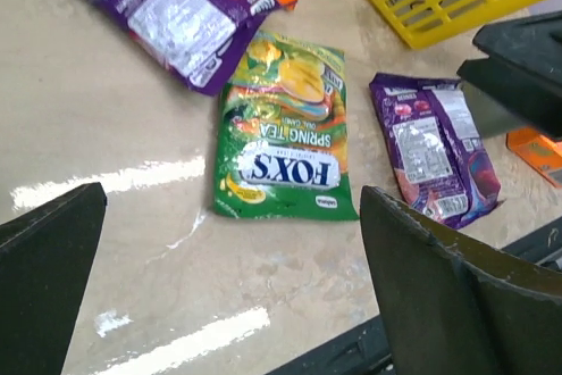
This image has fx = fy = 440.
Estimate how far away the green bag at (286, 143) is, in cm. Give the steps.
Actual size: about 14.8 cm
Endpoints: (284, 215), (290, 38)
Apparent size = sqrt((290 - 284)^2 + (215 - 38)^2) = 177 px
Distance = focal length * actual size / apparent size = 440 * 14.8 / 177 = 36.8 cm
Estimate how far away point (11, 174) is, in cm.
27.4
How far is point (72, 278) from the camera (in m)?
0.121
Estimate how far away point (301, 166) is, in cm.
36.0
